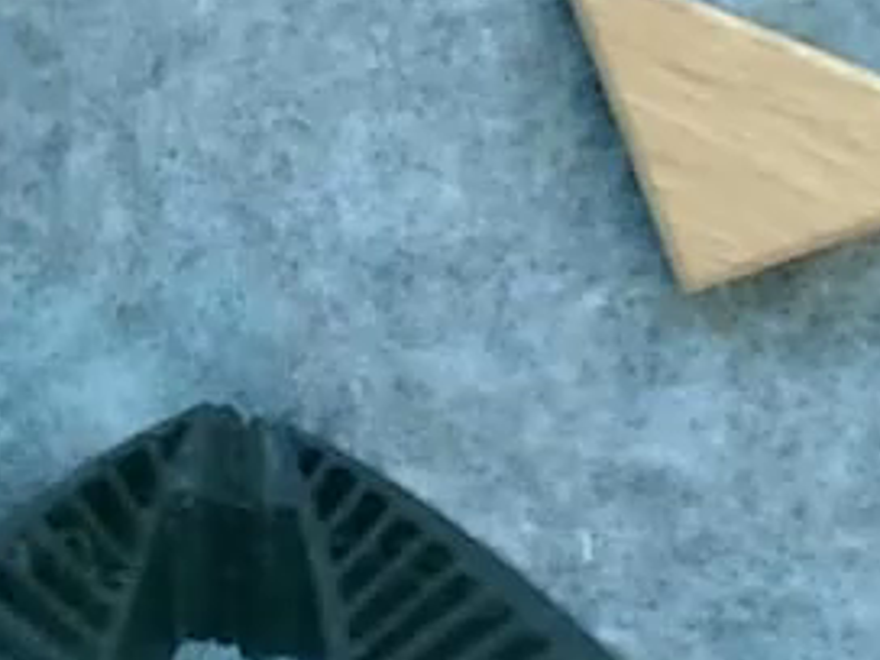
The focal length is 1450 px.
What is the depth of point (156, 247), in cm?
14.4
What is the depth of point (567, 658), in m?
0.095
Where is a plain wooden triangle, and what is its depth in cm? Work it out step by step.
Location: (784, 124)
Edge pixels: (715, 285), (814, 49)
Size in the image = sqrt((814 - 715)**2 + (285 - 49)**2) = 256 px
Physical size ~ 2.2 cm
Distance from the camera = focal length * physical size / size in the image = 1450 * 2.2 / 256 = 12.5 cm
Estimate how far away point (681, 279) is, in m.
0.129
